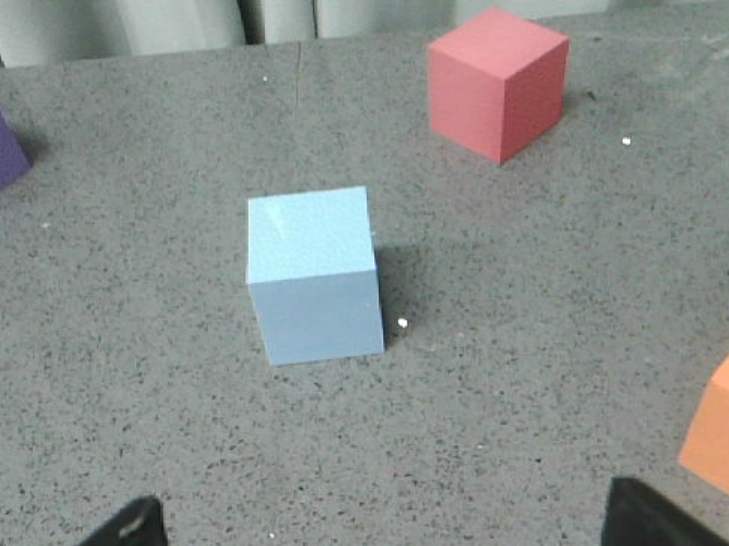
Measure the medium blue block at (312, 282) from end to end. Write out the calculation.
Real span ≈ 8.4 cm
Endpoints: (303, 194), (321, 359)
Span in the image = √((321 - 303)² + (359 - 194)²) = 166 px
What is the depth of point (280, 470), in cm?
34.0
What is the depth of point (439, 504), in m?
0.32
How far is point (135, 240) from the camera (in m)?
0.45
